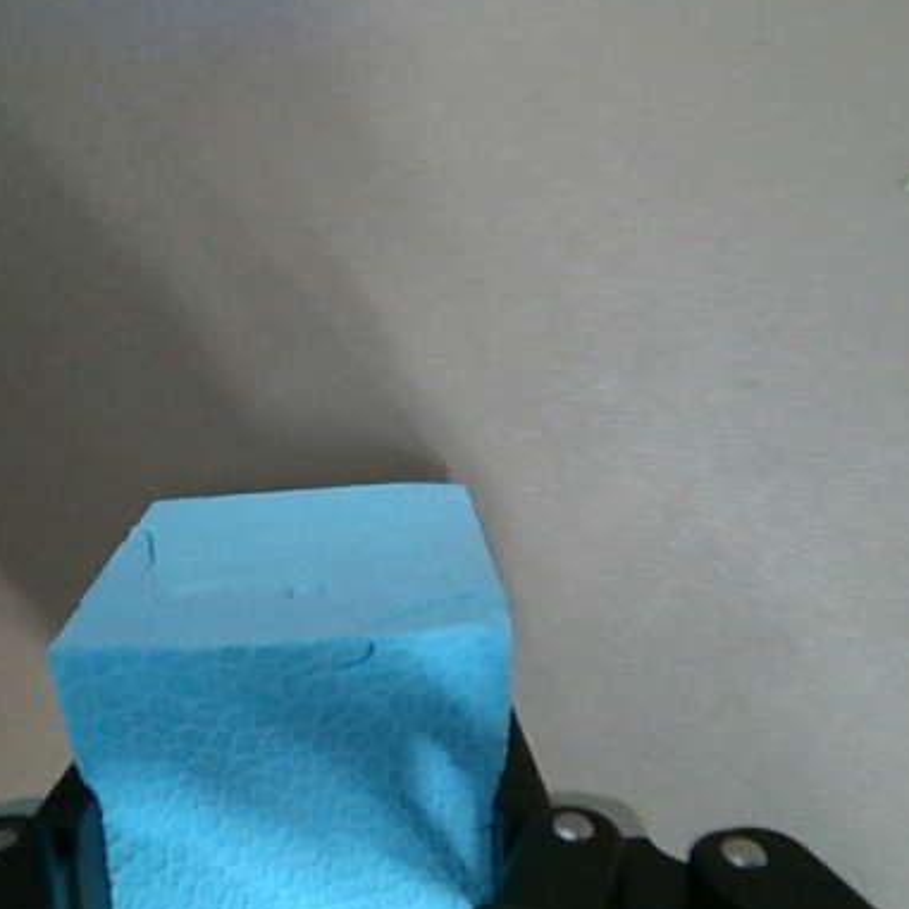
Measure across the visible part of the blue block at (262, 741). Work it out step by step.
Physical span ≈ 5.9 cm
Opposite edges: (72, 741), (504, 741)
Span in pixels = 504 − 72 = 432 px
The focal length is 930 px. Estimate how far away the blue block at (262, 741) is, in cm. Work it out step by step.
Distance = focal length × physical span / span in pixels = 930 × 5.9 / 432 = 12.7 cm
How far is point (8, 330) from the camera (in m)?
0.175
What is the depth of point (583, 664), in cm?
19.0
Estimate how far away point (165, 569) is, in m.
0.146
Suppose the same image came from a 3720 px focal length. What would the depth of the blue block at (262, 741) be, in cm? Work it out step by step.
Distance = focal length × physical span / span in pixels = 3720 × 5.9 / 432 = 50.8 cm
